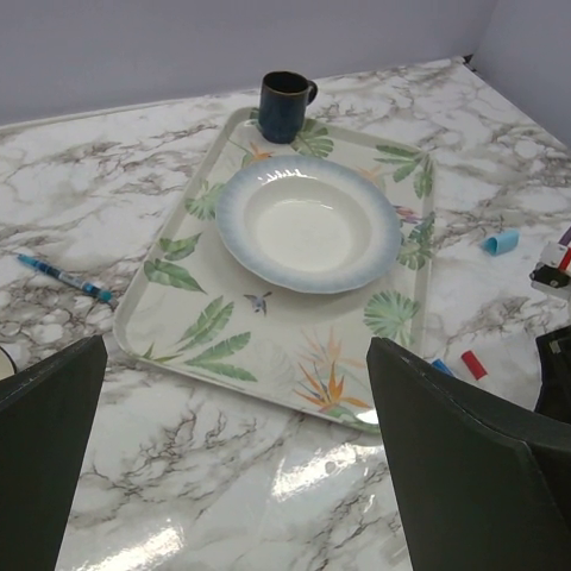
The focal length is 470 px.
(1) In a selfie-style mirrored version of this photo, is the light-blue marker located at column 101, row 294 on the left side?
Solution: no
(2) Is the strip of image to the left of the light-blue marker located at column 101, row 294 wider than the strip to its right?
Solution: no
(3) Nudging the red cap located at column 474, row 365 so it sits nearer the image's vertical centre line means moving it which way, left or right?
Solution: left
(4) Once the photo is flipped top to bottom, which side of the frame holds the red cap located at column 474, row 365, left or right?
Solution: right
